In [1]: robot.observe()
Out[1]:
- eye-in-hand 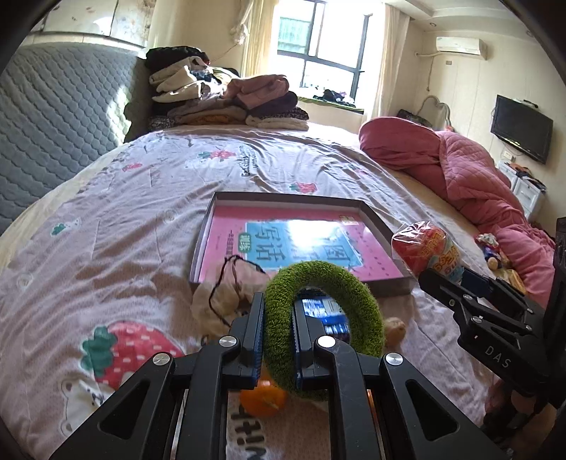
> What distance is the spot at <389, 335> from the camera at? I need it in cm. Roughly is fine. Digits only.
19
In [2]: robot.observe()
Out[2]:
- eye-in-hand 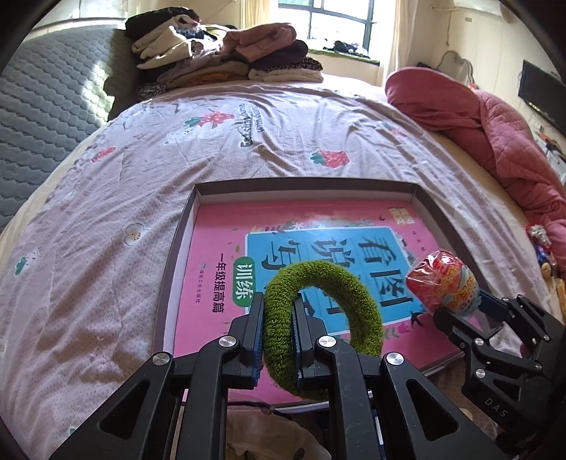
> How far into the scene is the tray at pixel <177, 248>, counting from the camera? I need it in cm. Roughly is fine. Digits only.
18
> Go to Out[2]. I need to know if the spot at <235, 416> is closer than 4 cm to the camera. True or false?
False
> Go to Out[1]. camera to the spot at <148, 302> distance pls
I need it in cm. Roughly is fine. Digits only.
21
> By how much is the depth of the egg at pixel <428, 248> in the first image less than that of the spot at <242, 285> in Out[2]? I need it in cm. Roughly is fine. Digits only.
4
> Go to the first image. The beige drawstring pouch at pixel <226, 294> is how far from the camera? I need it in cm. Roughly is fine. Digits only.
18
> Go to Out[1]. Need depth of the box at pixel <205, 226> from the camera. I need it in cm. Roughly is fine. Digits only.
31
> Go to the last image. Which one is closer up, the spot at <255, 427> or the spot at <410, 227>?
spot at <255, 427>
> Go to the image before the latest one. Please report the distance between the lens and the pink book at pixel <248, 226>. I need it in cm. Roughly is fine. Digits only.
35
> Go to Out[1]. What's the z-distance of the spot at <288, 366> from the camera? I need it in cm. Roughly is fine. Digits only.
9
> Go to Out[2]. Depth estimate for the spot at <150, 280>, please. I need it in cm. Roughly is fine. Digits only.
18
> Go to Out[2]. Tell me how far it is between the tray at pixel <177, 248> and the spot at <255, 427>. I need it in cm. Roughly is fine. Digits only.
16
